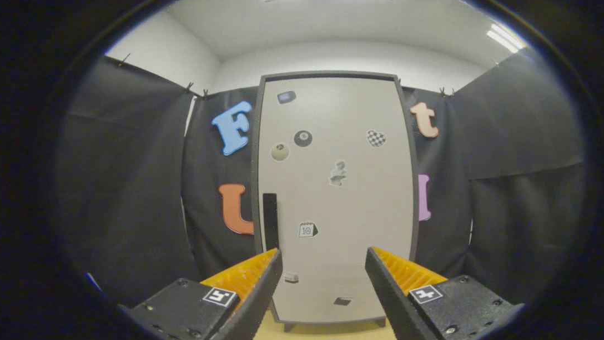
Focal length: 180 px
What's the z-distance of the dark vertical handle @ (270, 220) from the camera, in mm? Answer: 367 millimetres
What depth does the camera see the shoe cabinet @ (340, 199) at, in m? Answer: 0.374 metres
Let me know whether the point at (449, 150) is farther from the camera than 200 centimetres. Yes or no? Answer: No
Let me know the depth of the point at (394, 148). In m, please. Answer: 0.380 metres
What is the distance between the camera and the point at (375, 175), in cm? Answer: 37.5 centimetres
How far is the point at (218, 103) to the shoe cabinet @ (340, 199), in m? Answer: 1.162 metres
